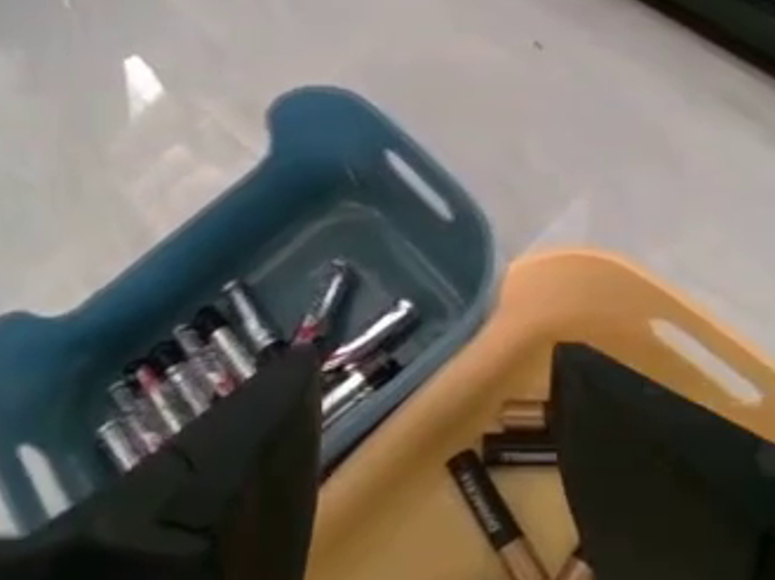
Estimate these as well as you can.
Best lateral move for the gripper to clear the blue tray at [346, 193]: right.
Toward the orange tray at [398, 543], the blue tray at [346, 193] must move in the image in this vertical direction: down.
